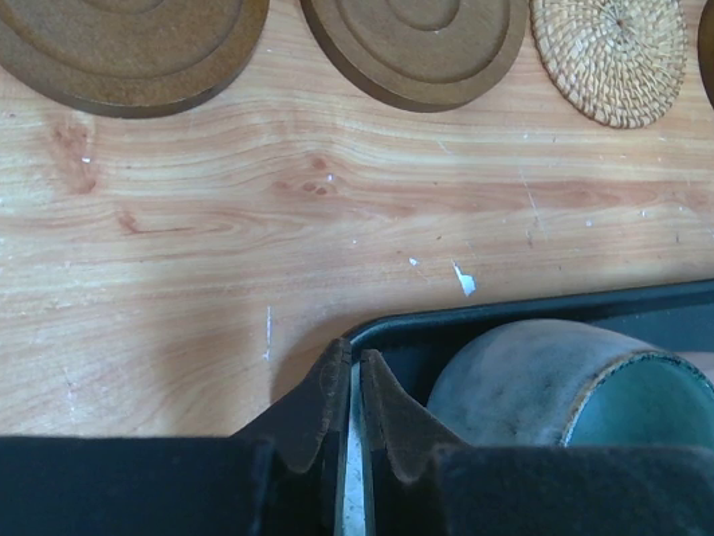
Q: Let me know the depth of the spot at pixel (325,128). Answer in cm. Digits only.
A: 22.3
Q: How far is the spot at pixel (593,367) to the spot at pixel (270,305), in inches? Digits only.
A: 4.7
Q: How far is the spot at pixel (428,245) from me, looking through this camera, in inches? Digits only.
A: 9.3
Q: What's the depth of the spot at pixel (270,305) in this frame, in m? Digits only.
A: 0.208
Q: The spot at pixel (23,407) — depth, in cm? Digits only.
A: 17.4
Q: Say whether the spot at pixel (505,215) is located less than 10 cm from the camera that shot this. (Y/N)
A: N
